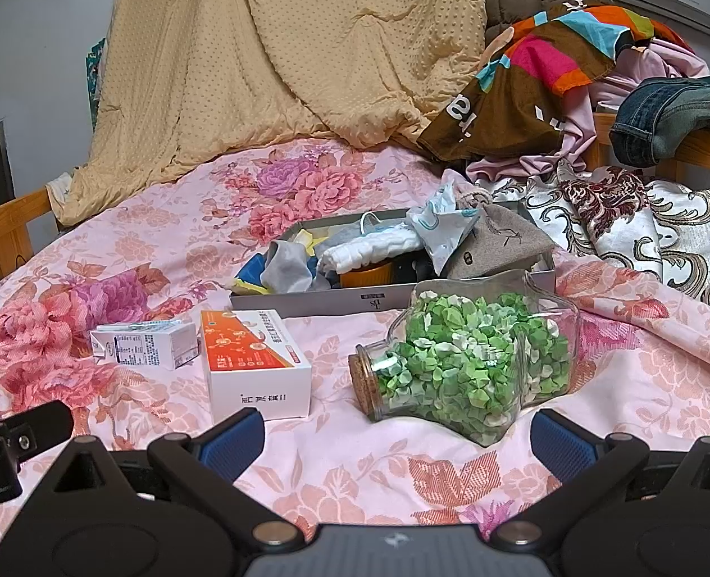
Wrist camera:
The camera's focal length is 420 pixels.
Query: Estimate the true distance between the rolled white knitted cloth @ [369, 252] and the shallow grey rectangular tray @ [335, 305]. (Unit: centimetres) Reply in plain English.
Result: From the rolled white knitted cloth @ [369, 252] to the shallow grey rectangular tray @ [335, 305] it is 6.4 cm.
Query: Estimate the true distance between the taupe drawstring bag @ [500, 246] and point [134, 169]. (Unit: centimetres) Reply in plain English.
Result: From the taupe drawstring bag @ [500, 246] to point [134, 169] it is 93.4 cm.
Query: Estimate the true distance between the dimpled tan blanket @ [292, 44] and the crumpled pale printed pouch @ [443, 230]. (Unit: centimetres) Reply in plain English.
Result: From the dimpled tan blanket @ [292, 44] to the crumpled pale printed pouch @ [443, 230] it is 91.5 cm.
